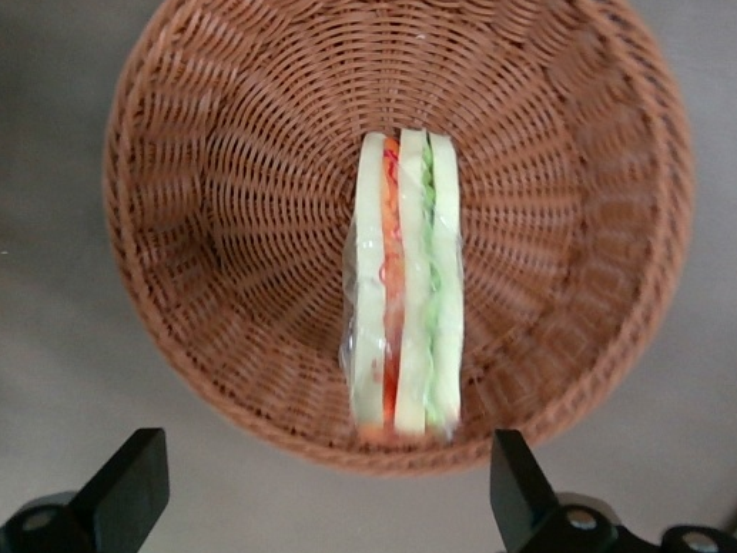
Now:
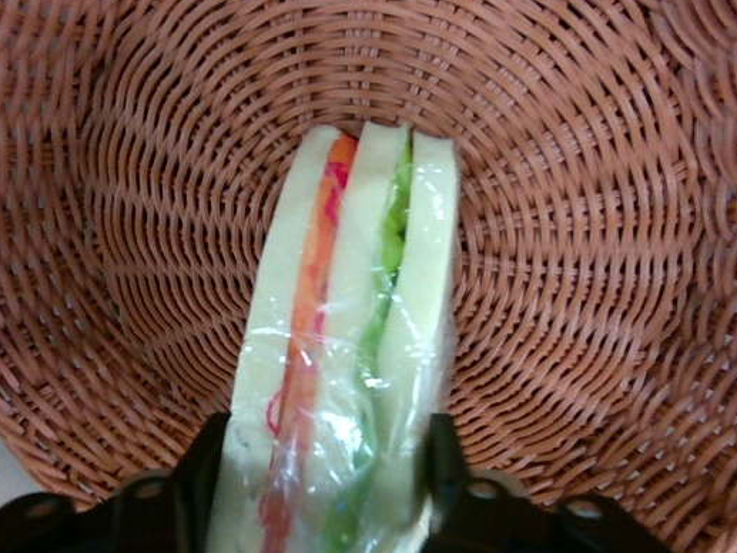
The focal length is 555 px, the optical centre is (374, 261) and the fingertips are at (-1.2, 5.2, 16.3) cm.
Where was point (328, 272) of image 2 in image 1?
[397, 204]
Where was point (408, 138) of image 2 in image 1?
[426, 136]
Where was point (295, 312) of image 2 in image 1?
[383, 225]
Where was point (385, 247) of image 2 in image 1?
[426, 190]
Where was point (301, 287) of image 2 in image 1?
[384, 212]
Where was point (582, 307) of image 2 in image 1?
[520, 238]
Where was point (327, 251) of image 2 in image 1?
[394, 194]
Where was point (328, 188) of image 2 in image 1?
[388, 163]
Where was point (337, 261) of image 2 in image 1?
[401, 198]
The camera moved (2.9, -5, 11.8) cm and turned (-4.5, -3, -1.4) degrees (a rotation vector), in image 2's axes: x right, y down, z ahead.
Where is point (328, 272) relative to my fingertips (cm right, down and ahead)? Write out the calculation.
Match in image 1: (397, 204)
Lens distortion: small
Without the rotation = (397, 204) rotated by (4.5, 3, 1.4) degrees = (429, 160)
Shift in y = 160 - 272 = -112 px
Pixels from centre = 160 - 261 = -101 px
Depth = (focal length * move down - pixels from centre * move ahead) / shift = (555 * (-5) - (-101) * 11.8) / (-112) = (-2775 - (-1191.8)) / (-112) = -1583.2 / (-112) = 14.1 cm
Right of the camera = (x - centre x) * depth / focal length = (328 - 374) * 14.1 / 555 = -1.2 cm
Down from the camera = (y - centre y) * depth / focal length = (272 - 261) * 14.1 / 555 = 0.3 cm
Offset = (right, down, depth) - fingertips = (-1.2, 0.3, 14.1) - (-1.2, 5.2, 16.3) = (0.0, -4.9, -2.2) cm
Would closing now pinch that exact spot? no
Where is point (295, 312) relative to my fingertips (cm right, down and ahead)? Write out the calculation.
Match in image 1: (383, 225)
Lens distortion: small
Without the rotation = (383, 225) rotated by (4.5, 3, 1.4) degrees = (414, 181)
Shift in y = 181 - 312 = -131 px
Pixels from centre = 181 - 261 = -80 px
Depth = (focal length * move down - pixels from centre * move ahead) / shift = (555 * (-5) - (-80) * 11.8) / (-131) = (-2775 - (-944)) / (-131) = -1831 / (-131) = 14.0 cm
Right of the camera = (x - centre x) * depth / focal length = (295 - 374) * 14.0 / 555 = -2.0 cm
Down from the camera = (y - centre y) * depth / focal length = (312 - 261) * 14.0 / 555 = 1.3 cm
Offset = (right, down, depth) - fingertips = (-2.0, 1.3, 14.0) - (-1.2, 5.2, 16.3) = (-0.8, -3.9, -2.3) cm
Would closing now pinch that exact spot? no
